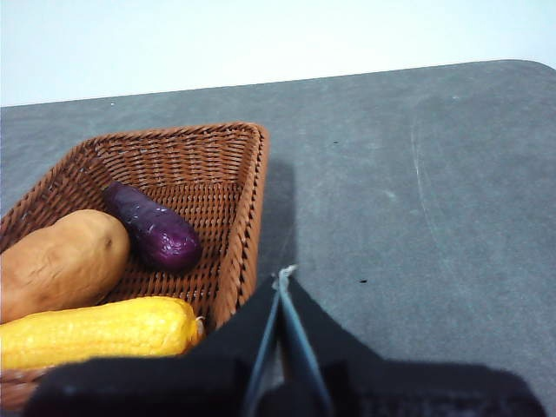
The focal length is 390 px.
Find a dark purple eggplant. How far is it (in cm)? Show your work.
Location: (167, 243)
Opposite edges: (133, 243), (168, 208)
Span in the image = √((168 - 133)² + (243 - 208)²) = 49 px
True span ≈ 3.5 cm
Distance = focal length × true span / span in the image = 390 × 3.5 / 49 = 27.9 cm
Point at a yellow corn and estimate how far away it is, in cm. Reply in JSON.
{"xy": [145, 326], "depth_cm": 20.5}
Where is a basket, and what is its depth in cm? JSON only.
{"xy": [205, 171], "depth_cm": 40.3}
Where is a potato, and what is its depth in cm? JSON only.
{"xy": [66, 264], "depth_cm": 23.8}
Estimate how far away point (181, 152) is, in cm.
39.8
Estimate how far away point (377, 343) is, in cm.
24.5
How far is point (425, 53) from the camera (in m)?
0.686
